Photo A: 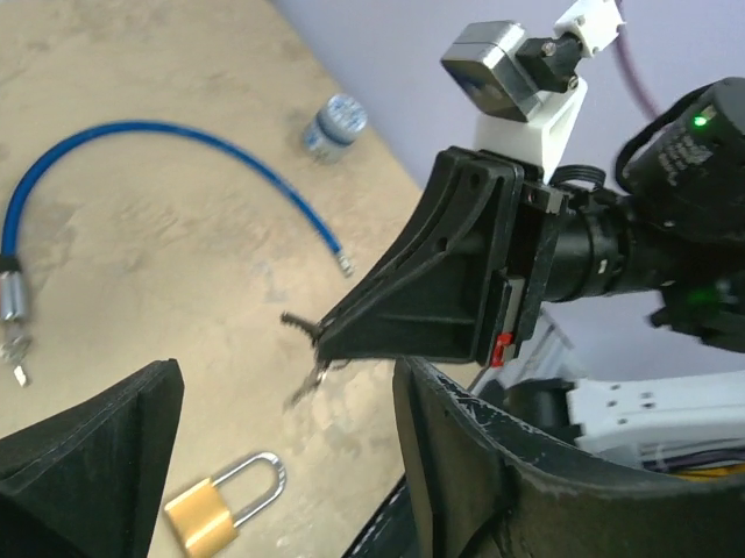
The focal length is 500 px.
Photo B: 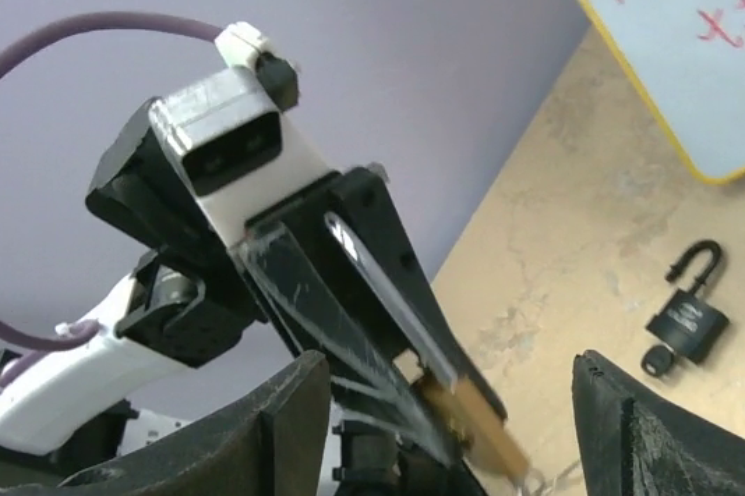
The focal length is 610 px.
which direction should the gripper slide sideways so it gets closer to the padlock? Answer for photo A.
Left.
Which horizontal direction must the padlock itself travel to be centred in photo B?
Left.
